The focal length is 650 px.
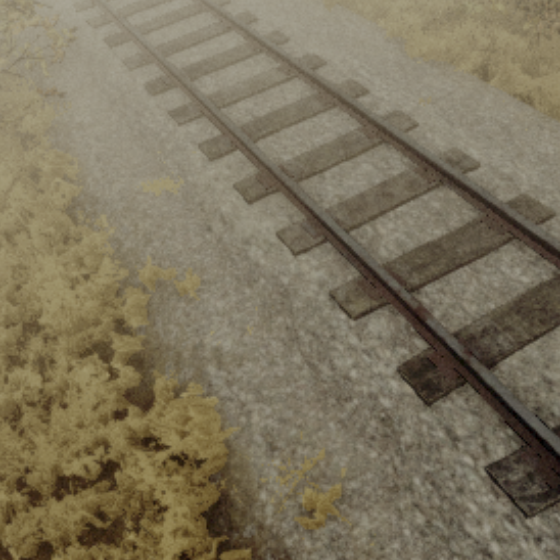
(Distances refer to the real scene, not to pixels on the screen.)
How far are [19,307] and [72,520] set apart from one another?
290 centimetres

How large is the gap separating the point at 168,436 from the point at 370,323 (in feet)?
7.08

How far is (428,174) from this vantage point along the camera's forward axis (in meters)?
7.81

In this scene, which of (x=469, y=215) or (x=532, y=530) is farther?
(x=469, y=215)

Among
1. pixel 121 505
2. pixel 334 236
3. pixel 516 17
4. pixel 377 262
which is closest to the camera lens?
pixel 121 505

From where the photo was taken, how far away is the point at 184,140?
885 cm

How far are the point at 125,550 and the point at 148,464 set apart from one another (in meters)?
0.77

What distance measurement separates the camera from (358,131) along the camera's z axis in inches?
334

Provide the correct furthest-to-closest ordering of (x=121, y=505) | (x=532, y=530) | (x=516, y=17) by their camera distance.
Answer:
1. (x=516, y=17)
2. (x=121, y=505)
3. (x=532, y=530)

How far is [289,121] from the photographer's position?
880cm

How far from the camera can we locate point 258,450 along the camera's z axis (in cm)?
601

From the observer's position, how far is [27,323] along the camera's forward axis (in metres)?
7.81

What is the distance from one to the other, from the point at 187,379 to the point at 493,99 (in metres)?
5.67

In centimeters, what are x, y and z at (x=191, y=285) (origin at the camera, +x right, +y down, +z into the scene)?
(-98, 3, 712)

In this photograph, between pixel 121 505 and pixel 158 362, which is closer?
pixel 121 505

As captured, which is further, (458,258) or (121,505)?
(458,258)

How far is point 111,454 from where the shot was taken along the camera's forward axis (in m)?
6.39

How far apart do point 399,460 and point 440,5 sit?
8528 millimetres

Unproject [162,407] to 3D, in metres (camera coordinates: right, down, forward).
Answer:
(-1.14, 1.17, 6.39)

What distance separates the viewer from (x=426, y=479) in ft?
18.6

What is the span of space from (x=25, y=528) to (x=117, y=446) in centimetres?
102

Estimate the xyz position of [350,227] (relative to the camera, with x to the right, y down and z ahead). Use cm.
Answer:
(74, -61, 737)

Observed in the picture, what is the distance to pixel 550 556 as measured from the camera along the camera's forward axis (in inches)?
205
